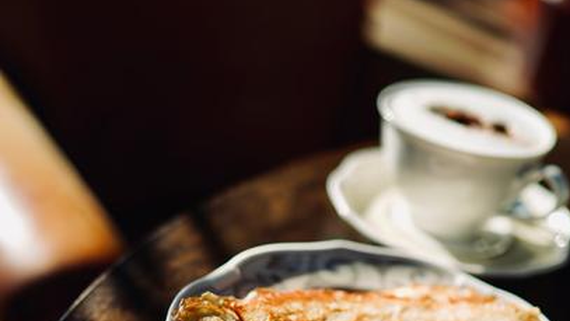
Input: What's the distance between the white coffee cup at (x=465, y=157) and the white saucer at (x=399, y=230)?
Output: My estimate is 6.4 cm.
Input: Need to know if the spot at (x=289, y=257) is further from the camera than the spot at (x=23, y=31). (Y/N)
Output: N
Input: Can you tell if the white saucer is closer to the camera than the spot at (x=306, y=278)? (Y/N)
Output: N
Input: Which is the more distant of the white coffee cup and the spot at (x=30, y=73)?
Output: Farther: the spot at (x=30, y=73)
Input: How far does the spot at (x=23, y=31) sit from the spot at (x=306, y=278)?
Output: Roughly 47.2 cm.
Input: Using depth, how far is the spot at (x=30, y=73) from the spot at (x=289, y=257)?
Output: About 45.3 cm, straight-line.
